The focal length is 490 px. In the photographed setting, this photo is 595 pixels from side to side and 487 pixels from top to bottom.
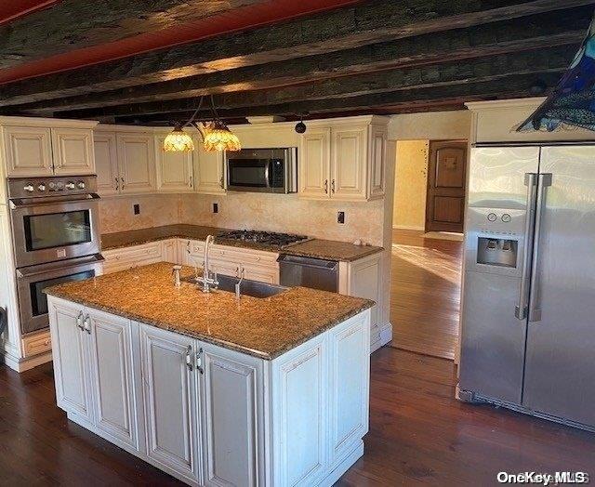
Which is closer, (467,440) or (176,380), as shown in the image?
(176,380)

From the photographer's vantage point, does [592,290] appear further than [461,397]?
No

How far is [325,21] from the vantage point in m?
1.76

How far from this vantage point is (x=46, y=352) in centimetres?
441

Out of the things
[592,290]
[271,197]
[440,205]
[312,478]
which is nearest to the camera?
[312,478]

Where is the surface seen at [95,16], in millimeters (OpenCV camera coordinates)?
(-635, -714, 1539)

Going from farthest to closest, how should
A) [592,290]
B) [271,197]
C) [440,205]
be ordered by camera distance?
1. [440,205]
2. [271,197]
3. [592,290]

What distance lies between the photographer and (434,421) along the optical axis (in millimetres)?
3461

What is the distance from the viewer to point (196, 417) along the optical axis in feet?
8.41

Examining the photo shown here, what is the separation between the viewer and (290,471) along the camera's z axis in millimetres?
2418

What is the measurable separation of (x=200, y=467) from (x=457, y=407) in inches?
79.6

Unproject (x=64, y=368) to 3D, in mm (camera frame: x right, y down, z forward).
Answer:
(-1568, 842, 3299)

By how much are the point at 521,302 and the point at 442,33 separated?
81.3 inches

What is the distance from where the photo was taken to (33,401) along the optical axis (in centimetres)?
372

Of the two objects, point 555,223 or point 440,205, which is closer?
point 555,223

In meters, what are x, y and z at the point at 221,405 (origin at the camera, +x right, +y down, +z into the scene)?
(-0.38, 0.81, 2.44)

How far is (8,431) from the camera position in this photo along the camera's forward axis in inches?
130

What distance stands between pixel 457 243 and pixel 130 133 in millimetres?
7092

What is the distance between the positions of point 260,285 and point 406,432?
1400 mm

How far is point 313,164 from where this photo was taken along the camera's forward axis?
4742mm

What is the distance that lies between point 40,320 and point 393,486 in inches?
129

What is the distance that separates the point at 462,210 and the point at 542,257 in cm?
731

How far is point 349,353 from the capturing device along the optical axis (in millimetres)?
2809
